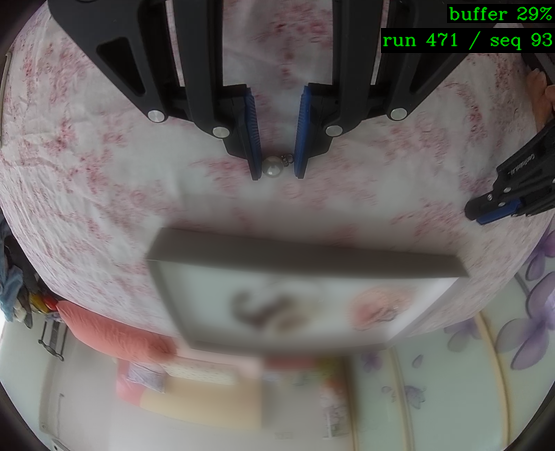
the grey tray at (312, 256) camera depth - 15.6 centimeters
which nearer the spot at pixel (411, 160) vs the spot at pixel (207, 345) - the spot at pixel (411, 160)
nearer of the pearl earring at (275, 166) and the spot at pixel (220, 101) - the spot at pixel (220, 101)
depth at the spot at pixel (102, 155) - 11.2 centimeters
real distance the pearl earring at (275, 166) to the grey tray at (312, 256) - 7.3 centimeters
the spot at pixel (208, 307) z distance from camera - 23.3 centimeters
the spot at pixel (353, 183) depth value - 13.6 centimeters
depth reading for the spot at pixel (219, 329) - 26.9 centimeters
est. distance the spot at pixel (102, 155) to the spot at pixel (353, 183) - 18.4 centimeters
